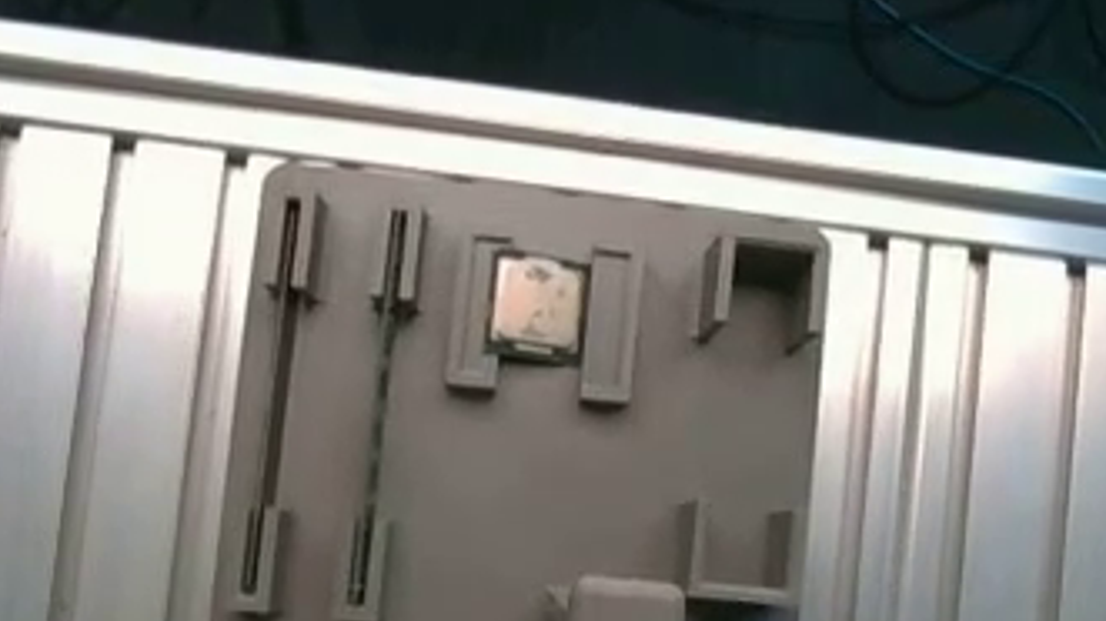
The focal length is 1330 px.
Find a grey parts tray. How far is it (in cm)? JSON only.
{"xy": [519, 492], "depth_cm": 47.3}
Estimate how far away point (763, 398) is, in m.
0.488
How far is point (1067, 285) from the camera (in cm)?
51.4
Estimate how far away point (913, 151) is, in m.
0.506
